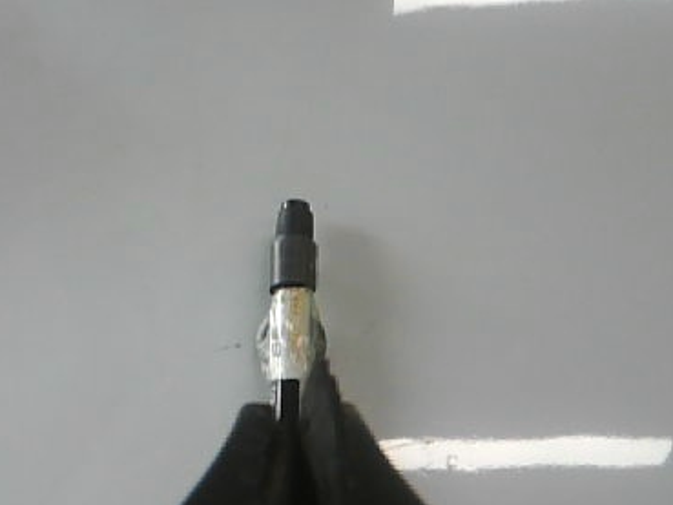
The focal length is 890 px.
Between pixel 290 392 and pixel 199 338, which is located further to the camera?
pixel 199 338

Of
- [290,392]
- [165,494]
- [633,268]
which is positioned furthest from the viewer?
[633,268]

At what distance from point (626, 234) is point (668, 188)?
31mm

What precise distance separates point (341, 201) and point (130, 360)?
12.0cm

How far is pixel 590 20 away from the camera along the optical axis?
447mm

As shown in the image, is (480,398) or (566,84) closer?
(480,398)

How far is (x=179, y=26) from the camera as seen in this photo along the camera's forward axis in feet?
1.454

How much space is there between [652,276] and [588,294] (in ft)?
0.098

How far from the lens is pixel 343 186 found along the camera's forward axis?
0.417 m

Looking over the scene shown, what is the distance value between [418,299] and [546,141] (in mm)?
99

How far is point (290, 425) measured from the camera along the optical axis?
0.122 m

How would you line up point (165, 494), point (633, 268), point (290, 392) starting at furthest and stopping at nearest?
point (633, 268) > point (165, 494) > point (290, 392)

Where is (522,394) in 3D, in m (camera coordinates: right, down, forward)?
(0.080, 0.061, 0.387)

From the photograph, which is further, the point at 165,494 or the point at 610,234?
the point at 610,234

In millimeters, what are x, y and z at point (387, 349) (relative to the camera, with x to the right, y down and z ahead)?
(22, 42, 393)

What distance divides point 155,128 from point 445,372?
0.178 m

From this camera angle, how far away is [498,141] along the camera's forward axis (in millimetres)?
426

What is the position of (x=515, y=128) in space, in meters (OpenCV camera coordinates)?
(0.084, -0.059, 0.428)

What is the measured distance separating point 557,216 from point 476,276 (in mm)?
48

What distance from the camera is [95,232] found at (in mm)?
409

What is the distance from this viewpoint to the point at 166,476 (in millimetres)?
374

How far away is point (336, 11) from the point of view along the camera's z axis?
44.7 cm

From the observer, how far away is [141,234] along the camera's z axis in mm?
409
